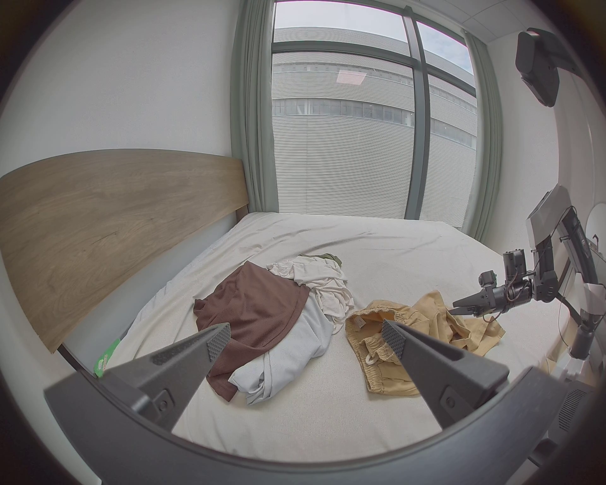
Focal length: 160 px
In the real scene, the spot at (210, 257) and the spot at (311, 193) are separated by 1.08 m, point to point.
Comparing how far the spot at (192, 224) and the spot at (245, 160) are from the camera, the nearer is the spot at (192, 224).
Out of the spot at (210, 257) and the spot at (424, 220), closest to the camera is the spot at (210, 257).
The depth of the spot at (451, 208) is 1.38 m.
In camera coordinates, the spot at (291, 185) has a depth of 1.45 m.
The range from the camera to the spot at (311, 193) is 1.47 m.
